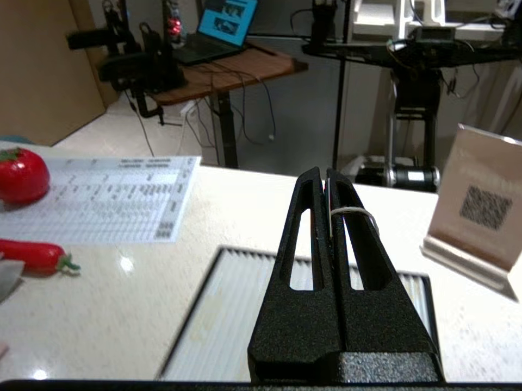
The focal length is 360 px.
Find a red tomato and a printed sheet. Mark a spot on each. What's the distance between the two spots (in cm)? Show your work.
Red tomato: at (16, 175), depth ≈ 47.4 cm
Printed sheet: at (107, 200), depth ≈ 50.8 cm
Offset in the image plane ≈ 11.2 cm
Depth offset = 50.8 − 47.4 = 3.4 cm
Distance = √(offset in the image plane² + depth offset²) = √(11.2² + 3.4²) = 11.7 cm
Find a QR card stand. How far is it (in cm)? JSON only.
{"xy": [493, 209], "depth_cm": 37.5}
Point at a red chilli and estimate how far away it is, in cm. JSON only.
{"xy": [17, 253], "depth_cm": 39.1}
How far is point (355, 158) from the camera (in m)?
1.919
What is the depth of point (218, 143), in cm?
152.8
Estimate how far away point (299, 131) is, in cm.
189.1
